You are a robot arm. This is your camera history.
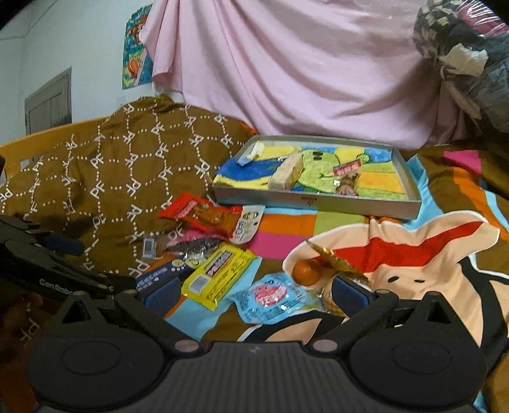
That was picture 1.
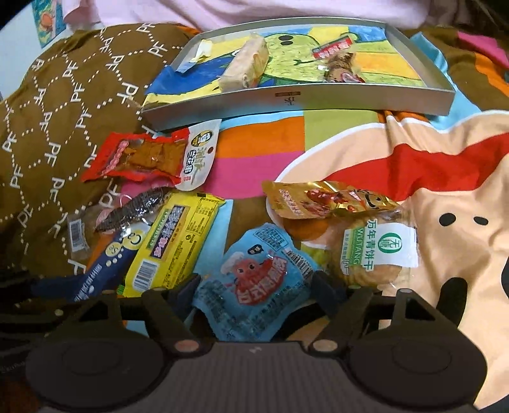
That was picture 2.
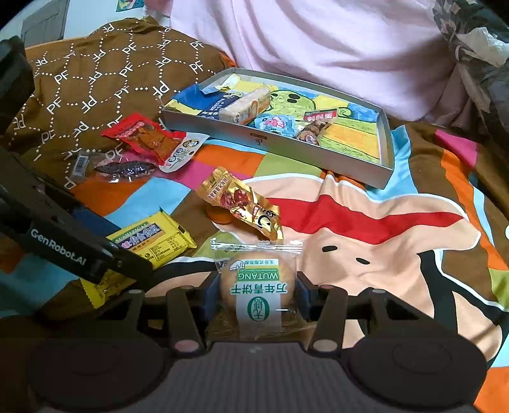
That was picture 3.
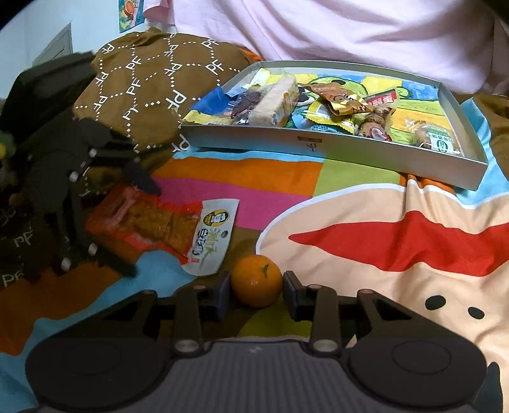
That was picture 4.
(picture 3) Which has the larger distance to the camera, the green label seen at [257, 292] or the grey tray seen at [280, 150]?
grey tray
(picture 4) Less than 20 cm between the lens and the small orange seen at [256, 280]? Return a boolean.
True
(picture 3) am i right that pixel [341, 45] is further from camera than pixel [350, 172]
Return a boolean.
True
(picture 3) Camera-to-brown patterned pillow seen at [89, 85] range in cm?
30.6
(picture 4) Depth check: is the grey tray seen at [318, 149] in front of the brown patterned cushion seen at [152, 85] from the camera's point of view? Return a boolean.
True
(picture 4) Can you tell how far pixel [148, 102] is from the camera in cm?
28.8
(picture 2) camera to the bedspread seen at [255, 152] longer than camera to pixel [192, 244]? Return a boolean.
True
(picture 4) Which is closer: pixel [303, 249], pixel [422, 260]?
pixel [422, 260]
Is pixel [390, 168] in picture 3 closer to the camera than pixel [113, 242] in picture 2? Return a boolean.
False
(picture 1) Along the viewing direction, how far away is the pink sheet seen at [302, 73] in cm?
52.5
